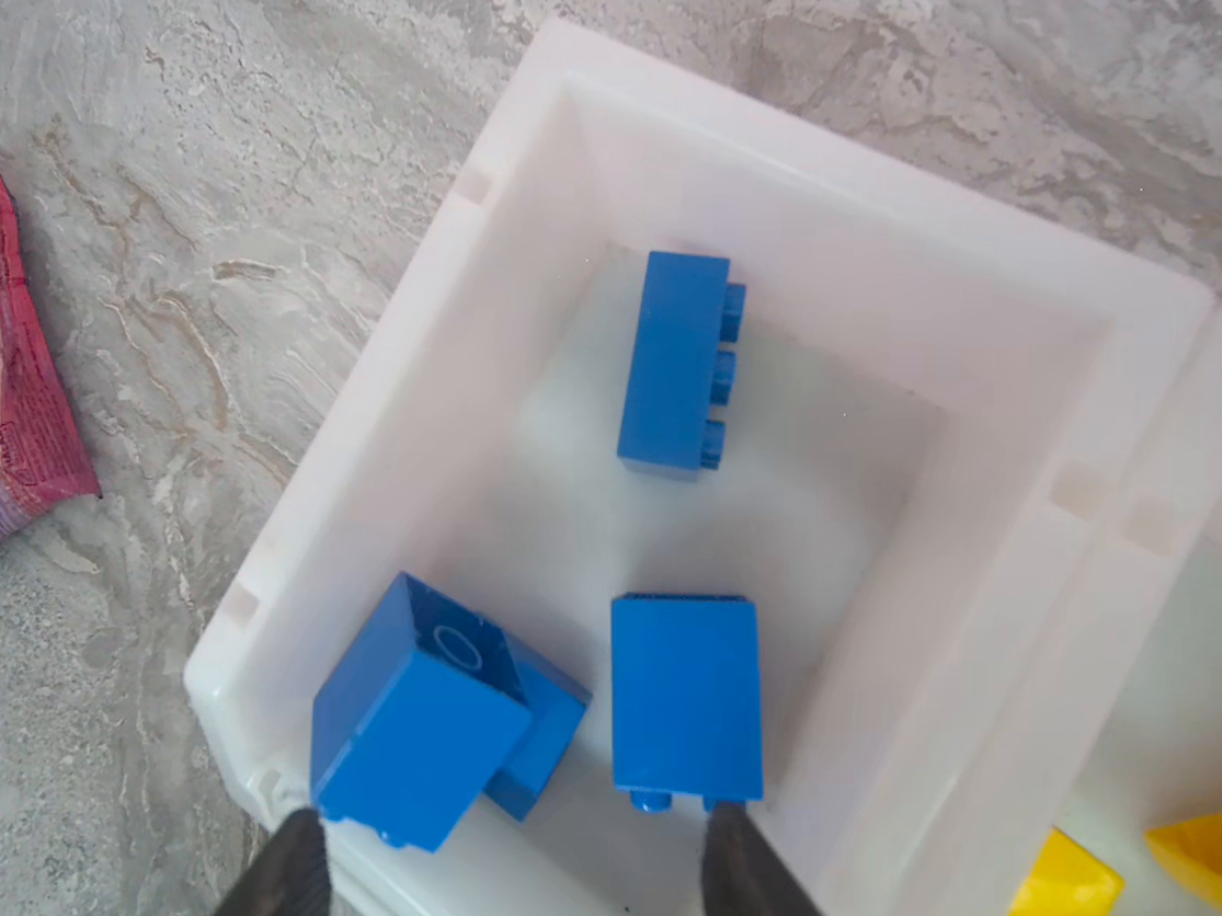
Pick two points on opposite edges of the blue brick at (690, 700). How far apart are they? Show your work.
Actual size ≈ 3.2 cm
Opposite edges: (612, 703), (760, 699)
Size in the image = √((760 − 612)² + (703 − 699)²) = 148 px
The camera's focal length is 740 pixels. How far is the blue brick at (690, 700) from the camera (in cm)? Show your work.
Depth = focal length × actual size / size in the image = 740 × 3.2 / 148 = 16.0 cm
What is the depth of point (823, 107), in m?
0.209
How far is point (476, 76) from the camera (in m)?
0.238
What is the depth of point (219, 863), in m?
0.219
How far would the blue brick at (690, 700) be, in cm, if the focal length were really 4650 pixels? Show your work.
Depth = focal length × actual size / size in the image = 4650 × 3.2 / 148 = 100.5 cm
